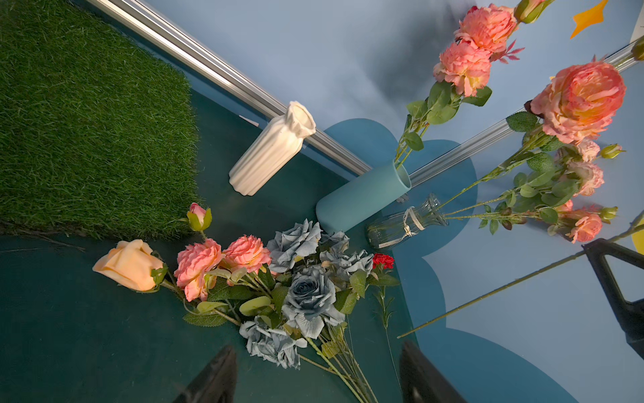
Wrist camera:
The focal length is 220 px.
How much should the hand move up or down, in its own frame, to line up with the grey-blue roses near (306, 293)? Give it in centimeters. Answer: down by 13.7
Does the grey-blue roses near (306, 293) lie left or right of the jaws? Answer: left
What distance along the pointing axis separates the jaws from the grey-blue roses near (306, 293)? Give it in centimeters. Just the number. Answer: 16.9
